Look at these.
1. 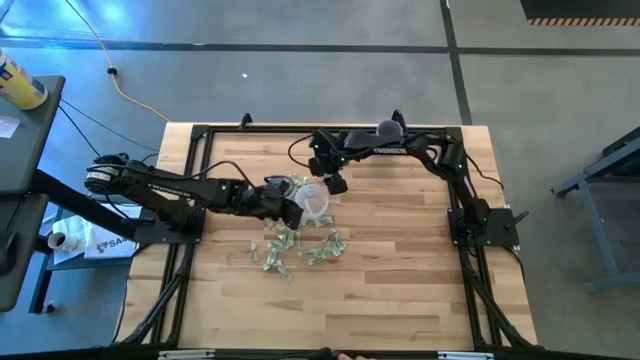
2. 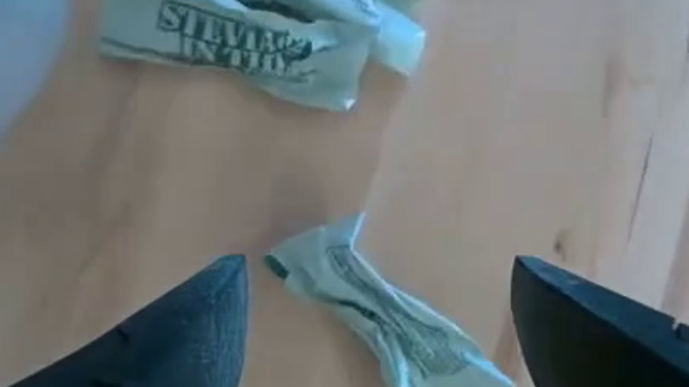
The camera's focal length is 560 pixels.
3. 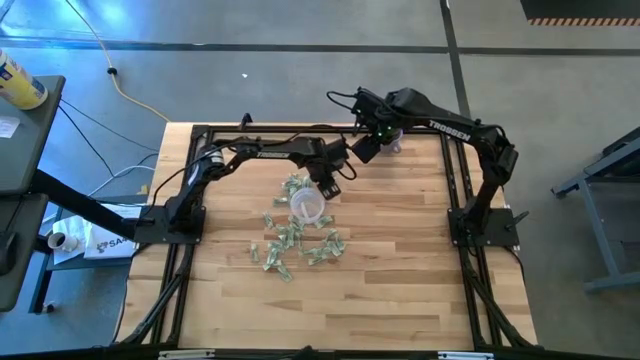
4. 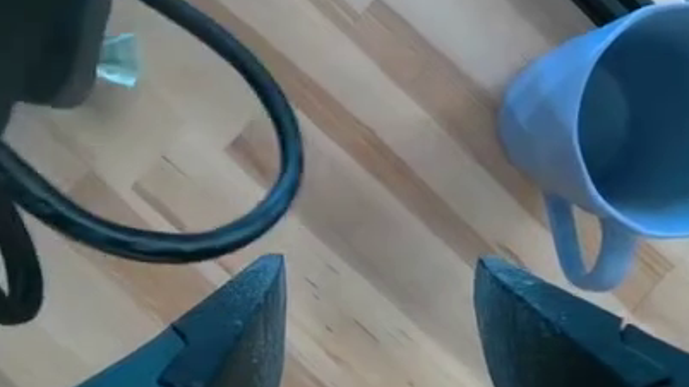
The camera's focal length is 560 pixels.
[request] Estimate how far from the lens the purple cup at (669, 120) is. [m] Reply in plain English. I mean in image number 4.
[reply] Approximately 0.252 meters.
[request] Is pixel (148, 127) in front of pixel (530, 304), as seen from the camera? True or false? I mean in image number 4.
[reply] False
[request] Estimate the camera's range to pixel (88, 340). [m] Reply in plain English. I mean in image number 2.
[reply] That's 0.123 meters.
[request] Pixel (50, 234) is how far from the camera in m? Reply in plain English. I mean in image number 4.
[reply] That's 0.288 meters.
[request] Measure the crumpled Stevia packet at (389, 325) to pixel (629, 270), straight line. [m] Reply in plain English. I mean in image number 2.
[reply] My estimate is 0.069 meters.
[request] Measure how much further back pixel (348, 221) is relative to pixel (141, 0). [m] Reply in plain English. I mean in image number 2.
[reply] The gap is 0.022 meters.
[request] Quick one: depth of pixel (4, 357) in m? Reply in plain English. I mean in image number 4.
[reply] About 0.295 meters.
